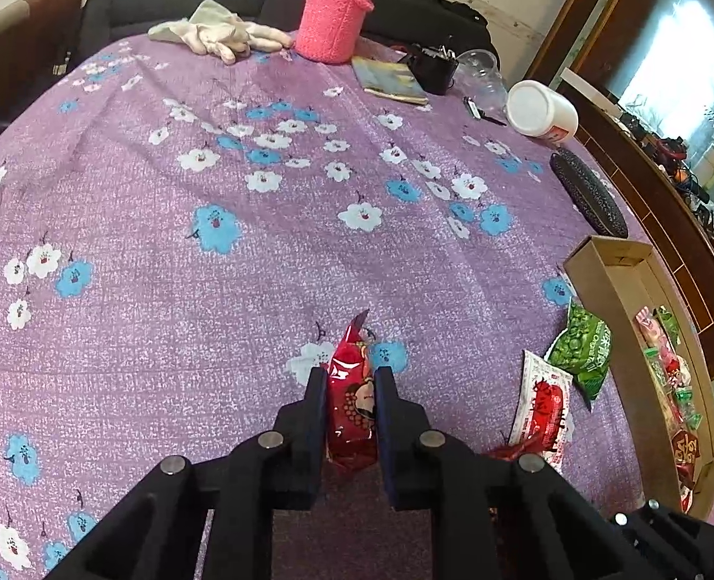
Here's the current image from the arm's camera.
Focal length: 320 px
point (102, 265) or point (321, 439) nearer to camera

point (321, 439)

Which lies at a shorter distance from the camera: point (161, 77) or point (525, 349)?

point (525, 349)

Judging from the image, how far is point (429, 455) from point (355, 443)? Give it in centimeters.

3

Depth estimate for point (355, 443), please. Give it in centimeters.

10

